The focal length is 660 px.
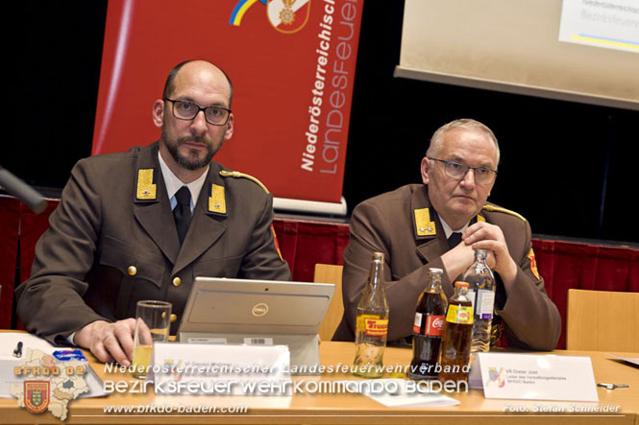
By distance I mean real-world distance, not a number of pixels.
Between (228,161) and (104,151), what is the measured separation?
0.58m

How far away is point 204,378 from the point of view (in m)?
1.22

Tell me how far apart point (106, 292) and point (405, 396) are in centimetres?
105

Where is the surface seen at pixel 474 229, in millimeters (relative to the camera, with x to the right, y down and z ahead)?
(449, 50, 1914)

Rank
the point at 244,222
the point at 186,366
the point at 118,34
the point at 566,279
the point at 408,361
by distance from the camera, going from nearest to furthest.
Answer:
the point at 186,366 < the point at 408,361 < the point at 244,222 < the point at 118,34 < the point at 566,279

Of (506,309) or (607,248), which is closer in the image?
(506,309)

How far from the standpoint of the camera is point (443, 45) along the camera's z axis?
12.3 ft

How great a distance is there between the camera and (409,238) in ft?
7.18

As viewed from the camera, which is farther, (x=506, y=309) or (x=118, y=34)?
(x=118, y=34)

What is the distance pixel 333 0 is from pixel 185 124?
1.66 meters

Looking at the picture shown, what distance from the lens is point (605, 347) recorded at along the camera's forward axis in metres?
2.49

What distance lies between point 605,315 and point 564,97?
5.73 feet

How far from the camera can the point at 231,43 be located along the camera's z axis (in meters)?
3.25

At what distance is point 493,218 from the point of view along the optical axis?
2346 millimetres

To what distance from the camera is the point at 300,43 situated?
3.36 m

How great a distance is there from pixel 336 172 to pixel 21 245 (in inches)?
61.2

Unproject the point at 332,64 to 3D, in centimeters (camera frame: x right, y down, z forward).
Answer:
(7, -77, 342)

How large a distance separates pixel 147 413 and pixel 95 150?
7.24 ft

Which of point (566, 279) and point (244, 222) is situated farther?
point (566, 279)

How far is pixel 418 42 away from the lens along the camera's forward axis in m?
3.72

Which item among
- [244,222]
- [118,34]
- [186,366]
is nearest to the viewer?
[186,366]

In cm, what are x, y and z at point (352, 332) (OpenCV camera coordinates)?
(10, 38, 207)

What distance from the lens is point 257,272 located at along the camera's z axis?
7.01ft
